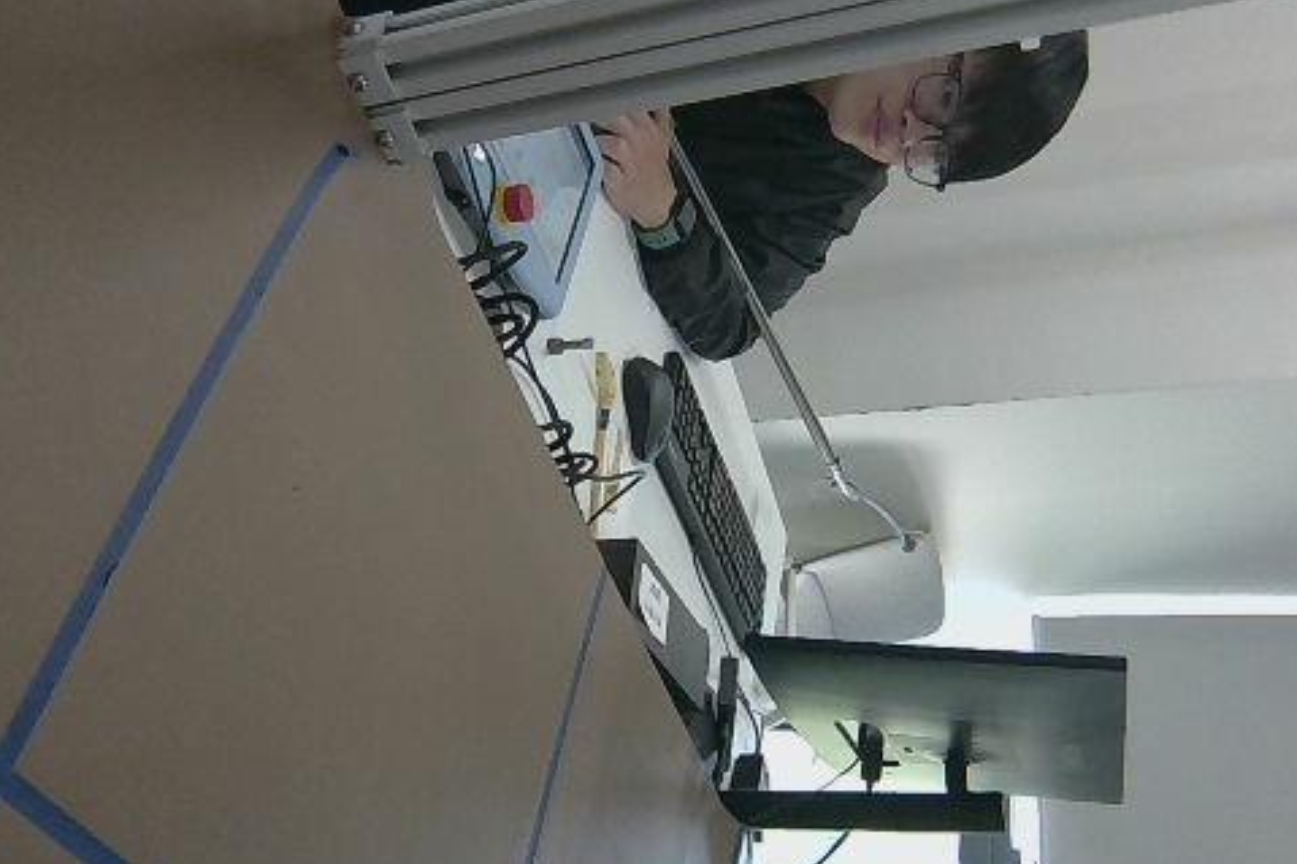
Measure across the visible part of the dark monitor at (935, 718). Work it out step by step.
Real span ≈ 31.2 cm
Endpoints: (782, 710), (1125, 730)
Span in pixels = √((1125 - 782)² + (730 - 710)²) = 344 px
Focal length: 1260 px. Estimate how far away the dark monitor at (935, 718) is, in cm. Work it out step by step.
Depth = focal length · real span / span in pixels = 1260 · 31.2 / 344 = 114.3 cm
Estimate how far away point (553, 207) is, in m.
1.06
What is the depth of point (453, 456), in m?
0.71
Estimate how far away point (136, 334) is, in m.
0.48
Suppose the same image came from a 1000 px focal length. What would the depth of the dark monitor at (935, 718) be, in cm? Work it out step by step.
Depth = focal length · real span / span in pixels = 1000 · 31.2 / 344 = 90.7 cm
